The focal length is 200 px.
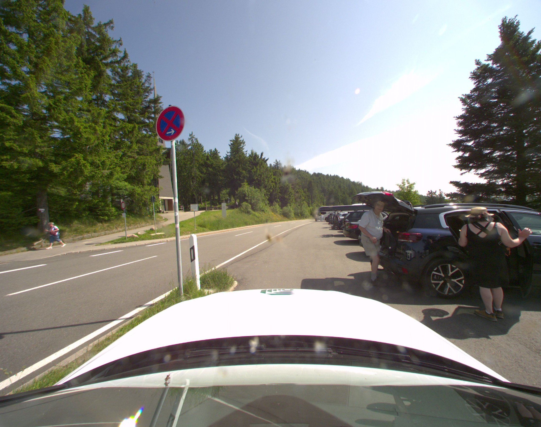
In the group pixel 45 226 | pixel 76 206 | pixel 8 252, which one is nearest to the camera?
pixel 8 252

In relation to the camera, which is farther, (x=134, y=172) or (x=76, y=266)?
(x=134, y=172)

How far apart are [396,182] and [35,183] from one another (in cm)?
2855

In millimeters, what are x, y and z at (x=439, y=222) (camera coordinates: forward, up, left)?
(3779, -180, -3084)

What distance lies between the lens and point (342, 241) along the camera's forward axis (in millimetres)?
10240

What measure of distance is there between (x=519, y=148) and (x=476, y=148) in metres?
2.58

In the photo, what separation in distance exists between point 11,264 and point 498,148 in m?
23.3

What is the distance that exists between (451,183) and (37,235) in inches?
1097

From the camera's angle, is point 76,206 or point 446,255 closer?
point 446,255

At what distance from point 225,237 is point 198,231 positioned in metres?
8.18

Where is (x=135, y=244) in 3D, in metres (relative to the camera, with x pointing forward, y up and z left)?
(12.79, -1.99, 8.79)

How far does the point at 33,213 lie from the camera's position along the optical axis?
15.0 metres

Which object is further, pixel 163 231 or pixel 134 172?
pixel 134 172

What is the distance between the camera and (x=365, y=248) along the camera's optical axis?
14.2 feet

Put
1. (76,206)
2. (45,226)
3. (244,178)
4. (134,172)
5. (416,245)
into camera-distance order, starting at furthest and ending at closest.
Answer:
1. (244,178)
2. (134,172)
3. (76,206)
4. (45,226)
5. (416,245)

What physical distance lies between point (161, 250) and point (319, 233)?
10029 millimetres

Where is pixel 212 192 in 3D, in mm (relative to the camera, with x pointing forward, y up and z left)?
(60369, 5887, 18526)

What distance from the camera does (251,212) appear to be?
139 ft

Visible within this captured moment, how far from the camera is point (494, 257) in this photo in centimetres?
282

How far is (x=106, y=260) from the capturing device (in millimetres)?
7732

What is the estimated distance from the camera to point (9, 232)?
45.2ft

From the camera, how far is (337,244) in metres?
9.48

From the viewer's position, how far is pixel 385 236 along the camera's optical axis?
14.0ft
